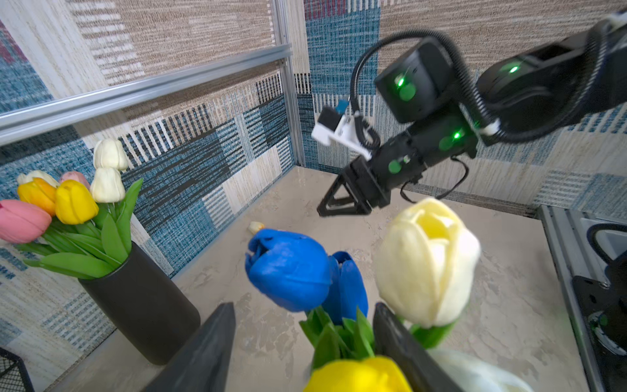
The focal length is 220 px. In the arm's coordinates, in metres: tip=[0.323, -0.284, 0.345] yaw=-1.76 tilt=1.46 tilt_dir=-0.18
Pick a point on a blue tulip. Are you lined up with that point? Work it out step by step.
Blue tulip: pixel (288, 267)
Going straight down, the gripper lands at: (299, 316)
Error right in the image ≈ 0.000 m
Error up in the image ≈ 0.005 m
Image right, in the arm's axes = (cos(yaw), sin(yaw)) = (cos(-1.76), sin(-1.76)) = (-0.188, -0.982)
Image up, in the arm's axes = (-sin(yaw), cos(yaw)) = (0.982, -0.188)
Move = error right · image right + error up · image up = 0.000 · (-0.188, -0.982) + 0.005 · (0.982, -0.188) = (0.005, -0.001) m
Target = tip + move = (0.323, -0.284) + (0.005, -0.001) = (0.328, -0.285) m
Length of the move = √(0.005² + (-0.001)²) = 0.005 m
Lined up (within 0.02 m)? 0.005 < 0.02, so yes
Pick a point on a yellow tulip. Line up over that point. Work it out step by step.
Yellow tulip: pixel (77, 207)
Going straight down, the gripper lands at: (299, 316)
Error right in the image ≈ -0.248 m
Error up in the image ≈ 0.145 m
Image right, in the arm's axes = (cos(yaw), sin(yaw)) = (cos(-1.76), sin(-1.76)) = (-0.188, -0.982)
Image up, in the arm's axes = (-sin(yaw), cos(yaw)) = (0.982, -0.188)
Move = error right · image right + error up · image up = -0.248 · (-0.188, -0.982) + 0.145 · (0.982, -0.188) = (0.189, 0.216) m
Target = tip + move = (0.323, -0.284) + (0.189, 0.216) = (0.512, -0.068) m
Length of the move = √(0.189² + 0.216²) = 0.287 m
Lined up already (within 0.02 m)? 0.287 ≥ 0.02, so no
